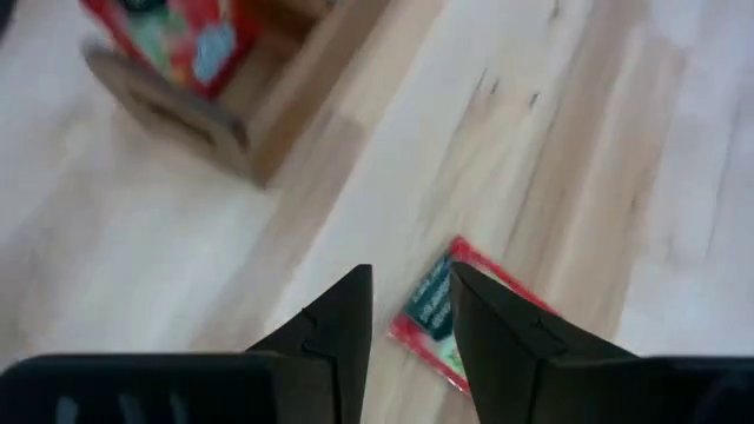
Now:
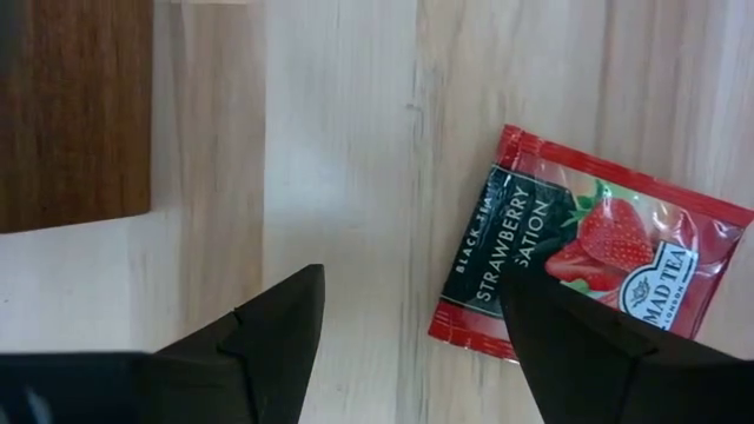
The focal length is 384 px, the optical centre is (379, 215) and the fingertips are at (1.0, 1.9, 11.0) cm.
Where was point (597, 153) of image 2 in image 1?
[499, 262]
